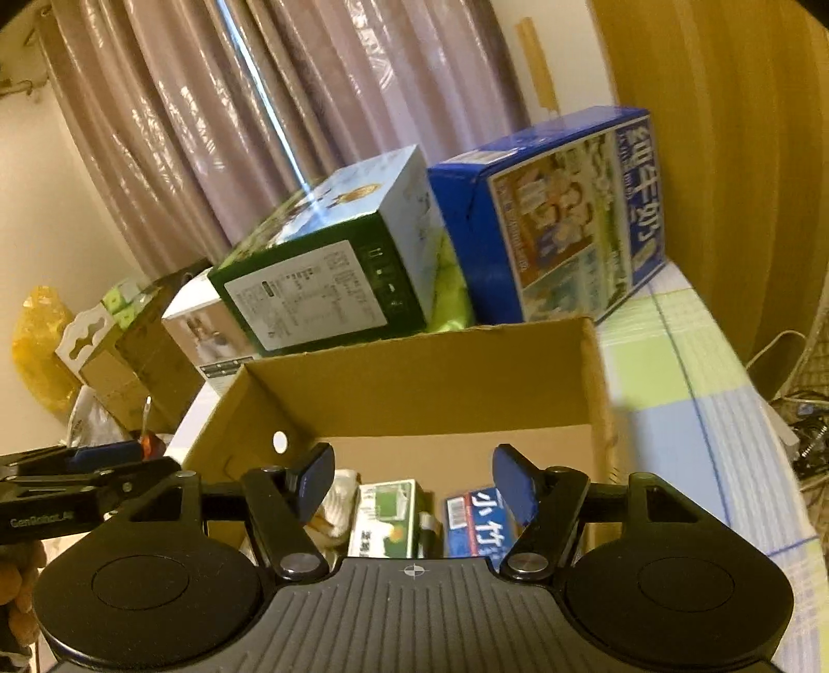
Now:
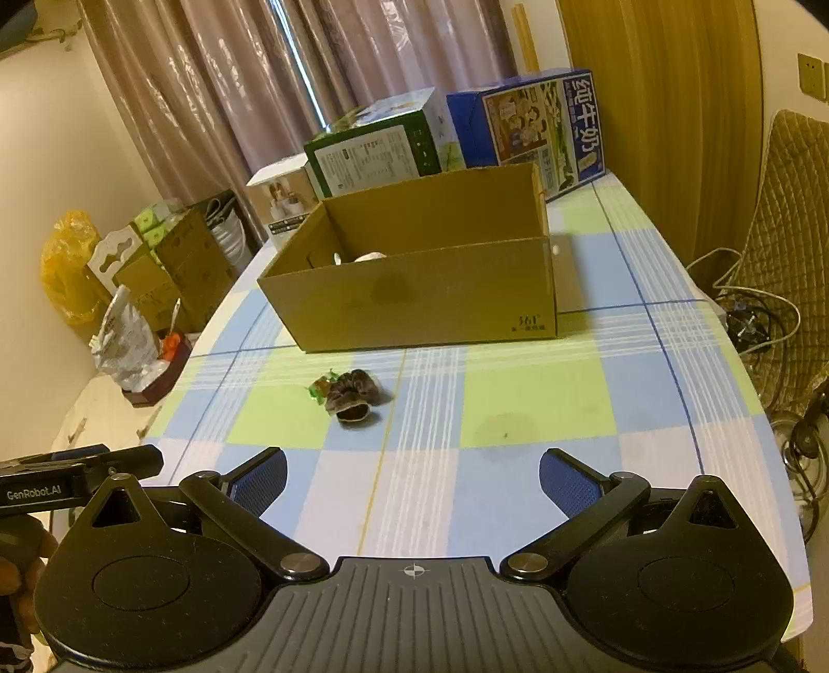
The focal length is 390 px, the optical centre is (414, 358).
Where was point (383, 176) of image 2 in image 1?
[329, 322]
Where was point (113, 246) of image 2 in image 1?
[83, 328]
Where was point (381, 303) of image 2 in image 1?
hidden
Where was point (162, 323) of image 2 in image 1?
[135, 422]
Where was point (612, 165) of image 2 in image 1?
[672, 251]
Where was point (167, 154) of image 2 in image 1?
[141, 216]
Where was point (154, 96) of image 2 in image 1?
[121, 153]
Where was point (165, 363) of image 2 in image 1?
hidden
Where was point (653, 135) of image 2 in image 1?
[722, 200]
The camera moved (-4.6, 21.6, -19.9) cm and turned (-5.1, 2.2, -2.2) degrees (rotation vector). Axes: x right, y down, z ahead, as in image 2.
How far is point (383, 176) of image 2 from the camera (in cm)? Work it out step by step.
Match in image 1: (329, 322)
Lens distortion: too large to triangulate
Estimated depth ≈ 56.7 cm
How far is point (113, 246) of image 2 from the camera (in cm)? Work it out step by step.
Match in image 1: (83, 328)
Lens distortion: too large to triangulate
Estimated depth ≈ 125.0 cm
